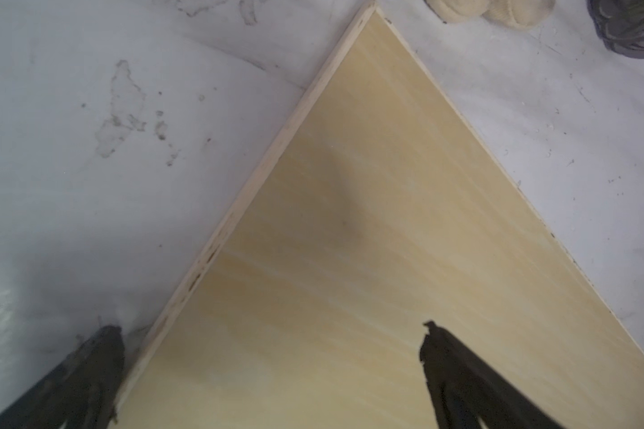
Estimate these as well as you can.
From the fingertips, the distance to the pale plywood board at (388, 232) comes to 6.7 centimetres.
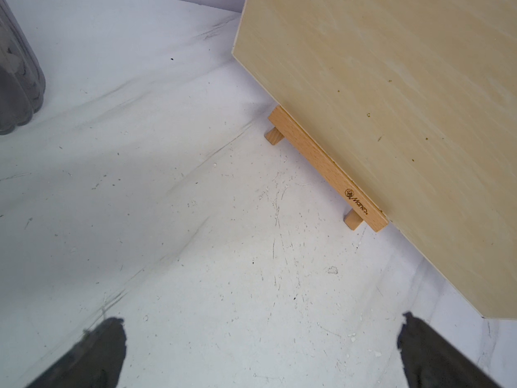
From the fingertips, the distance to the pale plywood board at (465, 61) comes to 21.9 centimetres.
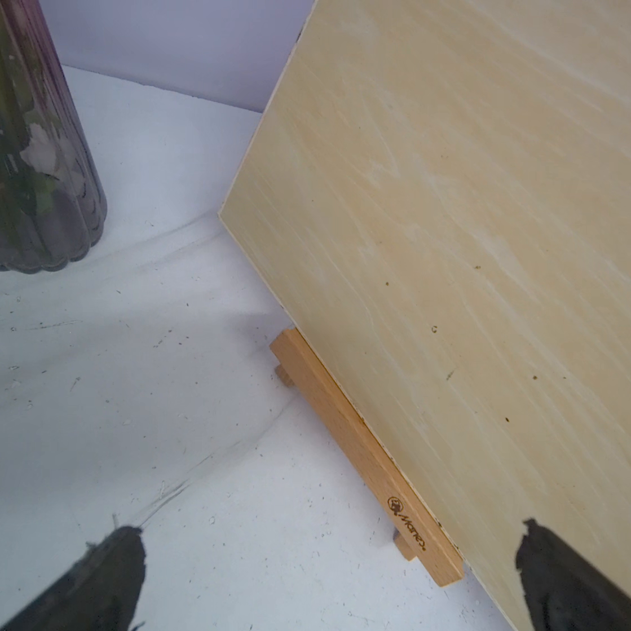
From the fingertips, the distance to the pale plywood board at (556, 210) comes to 16.2 centimetres.
